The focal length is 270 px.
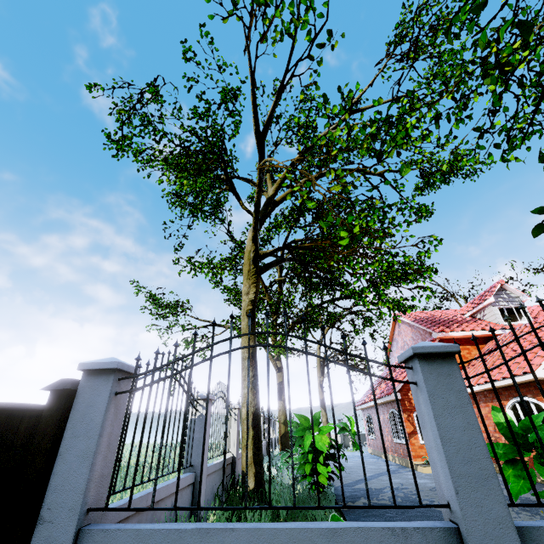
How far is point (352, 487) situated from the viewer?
9.71 m

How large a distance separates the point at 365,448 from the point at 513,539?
27.3m

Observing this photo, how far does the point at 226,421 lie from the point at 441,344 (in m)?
2.15

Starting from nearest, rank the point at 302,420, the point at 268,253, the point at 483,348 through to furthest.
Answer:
the point at 302,420
the point at 268,253
the point at 483,348

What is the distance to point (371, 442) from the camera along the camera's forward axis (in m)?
20.7

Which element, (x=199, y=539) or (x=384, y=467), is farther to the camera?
(x=384, y=467)

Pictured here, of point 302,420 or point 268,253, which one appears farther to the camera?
point 268,253

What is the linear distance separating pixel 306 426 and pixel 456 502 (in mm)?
6339

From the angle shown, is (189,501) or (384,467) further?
(384,467)

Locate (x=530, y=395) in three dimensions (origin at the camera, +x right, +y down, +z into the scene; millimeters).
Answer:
(9270, 4430, 9742)

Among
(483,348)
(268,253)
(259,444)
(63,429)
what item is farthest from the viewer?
(483,348)

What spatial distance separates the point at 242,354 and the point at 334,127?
9002 mm

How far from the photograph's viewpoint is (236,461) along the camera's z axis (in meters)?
7.91

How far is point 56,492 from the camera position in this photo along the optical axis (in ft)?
7.60

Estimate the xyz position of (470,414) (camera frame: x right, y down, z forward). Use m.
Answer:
(1.67, 1.20, 2.29)

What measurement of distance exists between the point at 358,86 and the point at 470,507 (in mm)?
6095

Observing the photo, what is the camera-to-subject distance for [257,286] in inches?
351

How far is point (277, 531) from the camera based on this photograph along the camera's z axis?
2.11 meters

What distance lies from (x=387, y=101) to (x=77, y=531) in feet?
40.9

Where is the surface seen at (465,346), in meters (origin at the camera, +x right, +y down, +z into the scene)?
(11.03, 4.24, 15.52)

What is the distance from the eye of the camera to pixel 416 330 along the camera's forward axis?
18.6 meters

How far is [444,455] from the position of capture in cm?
218

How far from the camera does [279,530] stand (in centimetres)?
211
